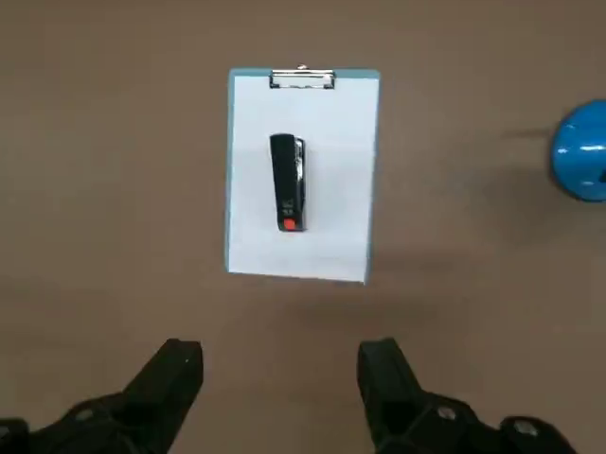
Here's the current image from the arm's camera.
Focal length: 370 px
Operator: Quick one: point (578, 234) or point (43, 277), which is farther out from the camera?
Robot: point (43, 277)
Operator: Give me the depth of point (541, 235). [inches] Number only.
Robot: 20.5
Operator: Tell me how far it is between point (439, 125) and point (554, 31). [inches] Number only.
Robot: 7.5
Operator: How far is it from point (43, 277) over to point (541, 235) (inches)? Number only.
Robot: 30.9
Operator: Tell me whether point (554, 31) is closer to the camera than point (69, 69). Return a boolean.
Robot: True
Operator: Please tell me the depth of point (248, 335) as seen from the camera. [inches] Number only.
Robot: 22.9
